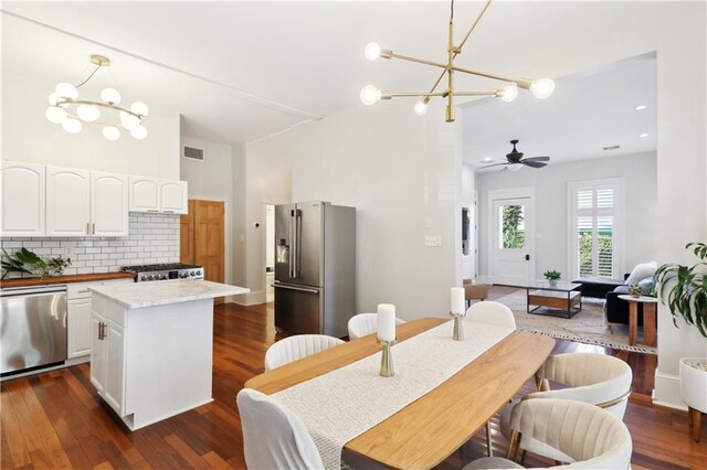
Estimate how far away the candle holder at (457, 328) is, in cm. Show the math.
Opposite edges: (457, 313), (458, 341)
True span ~ 16.3 cm
Span in the image = sqrt((458 - 457)**2 + (341 - 313)**2) = 28 px
Focal length ~ 350 px
Distance = focal length * true span / span in the image = 350 * 16.3 / 28 = 203.8 cm
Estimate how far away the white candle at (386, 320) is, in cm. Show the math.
Opposite edges: (386, 303), (386, 342)
True span ~ 16.5 cm
Span in the image = 342 - 303 = 39 px
Distance = focal length * true span / span in the image = 350 * 16.5 / 39 = 148.1 cm
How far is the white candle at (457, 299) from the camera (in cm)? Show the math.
Opposite edges: (458, 286), (458, 315)
True span ~ 16.6 cm
Span in the image = 315 - 286 = 29 px
Distance = focal length * true span / span in the image = 350 * 16.6 / 29 = 200.3 cm
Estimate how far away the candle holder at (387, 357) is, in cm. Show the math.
Opposite edges: (387, 341), (387, 377)
True span ~ 15.7 cm
Span in the image = 377 - 341 = 36 px
Distance = focal length * true span / span in the image = 350 * 15.7 / 36 = 152.6 cm
